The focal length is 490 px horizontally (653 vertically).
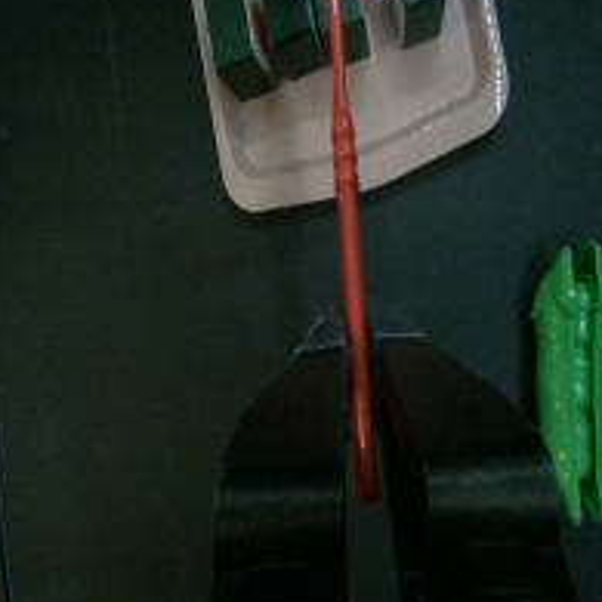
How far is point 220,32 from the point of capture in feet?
0.75

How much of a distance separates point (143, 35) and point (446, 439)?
26.3cm

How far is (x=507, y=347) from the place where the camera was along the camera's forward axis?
0.23 m

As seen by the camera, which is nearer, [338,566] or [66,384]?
[338,566]

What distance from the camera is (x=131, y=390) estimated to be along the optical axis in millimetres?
272

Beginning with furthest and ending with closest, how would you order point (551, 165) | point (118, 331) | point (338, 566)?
point (118, 331) → point (551, 165) → point (338, 566)

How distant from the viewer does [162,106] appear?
0.894 ft

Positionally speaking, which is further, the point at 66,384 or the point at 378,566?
the point at 66,384

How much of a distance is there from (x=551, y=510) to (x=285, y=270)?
19.5cm

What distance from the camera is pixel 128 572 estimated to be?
27.0cm

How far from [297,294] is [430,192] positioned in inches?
3.10

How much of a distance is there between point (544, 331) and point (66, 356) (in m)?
0.25

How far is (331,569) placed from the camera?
0.07m

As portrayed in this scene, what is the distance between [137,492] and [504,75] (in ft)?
0.82

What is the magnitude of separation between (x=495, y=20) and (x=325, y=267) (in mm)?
125

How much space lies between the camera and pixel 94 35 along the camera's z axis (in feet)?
0.93

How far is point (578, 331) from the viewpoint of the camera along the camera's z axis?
0.669 feet

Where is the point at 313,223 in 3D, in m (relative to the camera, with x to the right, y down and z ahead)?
(0.007, -0.030, 0.253)

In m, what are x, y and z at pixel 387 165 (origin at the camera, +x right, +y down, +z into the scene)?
(0.043, -0.051, 0.239)

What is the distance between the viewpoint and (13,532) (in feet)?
0.93

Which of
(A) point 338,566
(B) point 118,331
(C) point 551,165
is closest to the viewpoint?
(A) point 338,566

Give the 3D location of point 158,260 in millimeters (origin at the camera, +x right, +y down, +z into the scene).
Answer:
(-77, -17, 270)

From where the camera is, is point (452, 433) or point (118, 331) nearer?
point (452, 433)
